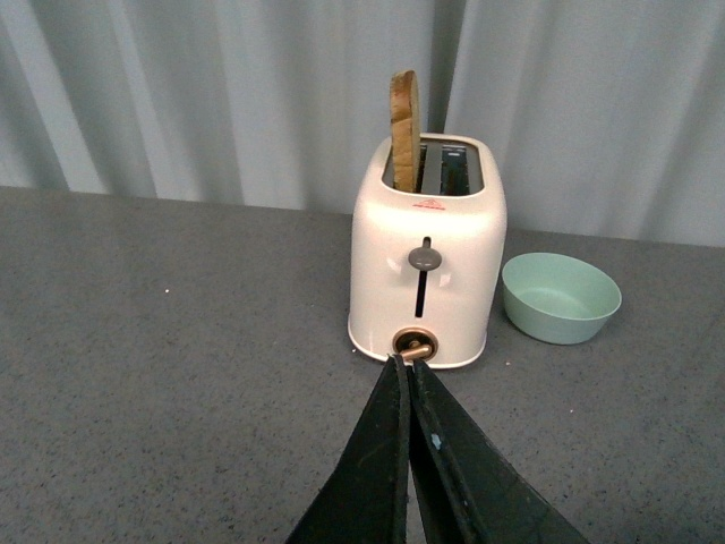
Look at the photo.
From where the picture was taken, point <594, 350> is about 0.452 metres away.
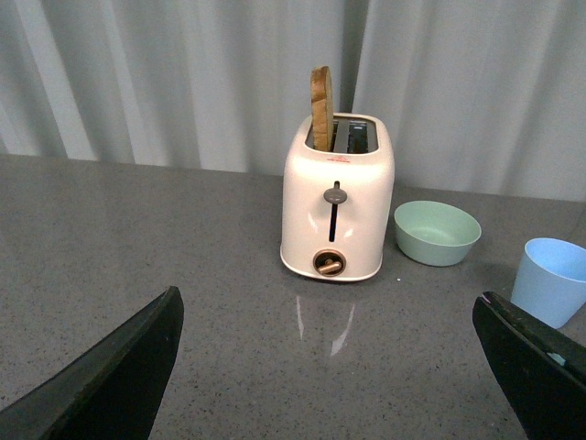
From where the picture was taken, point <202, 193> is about 0.678 metres away.
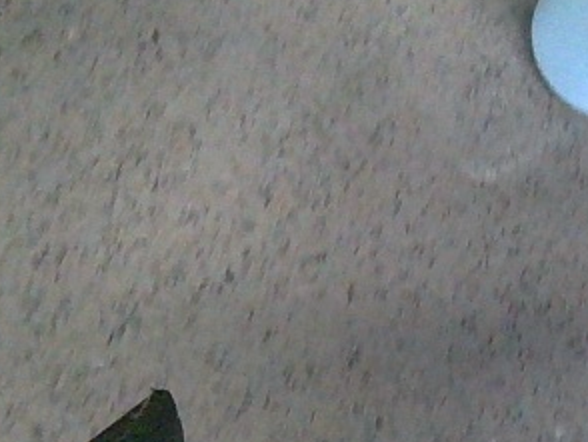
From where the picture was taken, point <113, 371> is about 0.239 metres away.
